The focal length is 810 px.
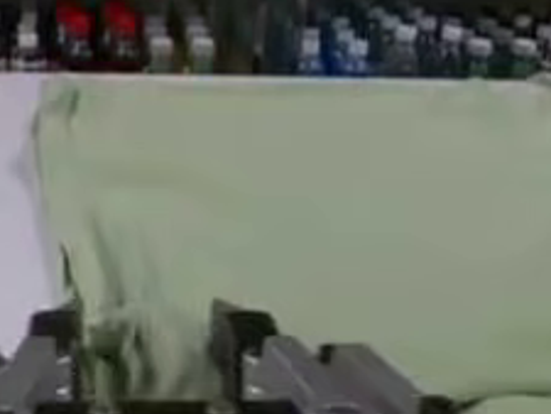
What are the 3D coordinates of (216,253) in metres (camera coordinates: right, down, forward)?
(-0.024, 0.018, 0.320)

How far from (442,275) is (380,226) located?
0.038 meters

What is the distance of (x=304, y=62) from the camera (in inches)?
54.37

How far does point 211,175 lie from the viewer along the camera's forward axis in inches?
14.80

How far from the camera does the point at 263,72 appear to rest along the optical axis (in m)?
1.258

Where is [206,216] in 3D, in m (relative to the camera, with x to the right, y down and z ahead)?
(-0.030, 0.004, 0.344)

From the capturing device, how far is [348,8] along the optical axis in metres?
1.555

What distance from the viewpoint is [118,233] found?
318mm

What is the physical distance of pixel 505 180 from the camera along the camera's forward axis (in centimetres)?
41.6

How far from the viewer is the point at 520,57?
1.470m

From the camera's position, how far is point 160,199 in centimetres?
34.8

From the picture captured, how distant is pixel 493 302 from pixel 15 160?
0.216 meters

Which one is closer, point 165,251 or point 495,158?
point 165,251

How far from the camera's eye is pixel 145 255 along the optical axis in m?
0.308

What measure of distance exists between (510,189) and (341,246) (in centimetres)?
11.1

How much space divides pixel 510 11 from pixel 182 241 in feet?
4.782

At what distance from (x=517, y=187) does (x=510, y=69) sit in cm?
113.3

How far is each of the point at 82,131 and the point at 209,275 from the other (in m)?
0.134

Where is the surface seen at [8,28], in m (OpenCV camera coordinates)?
(-0.462, -0.309, 1.324)
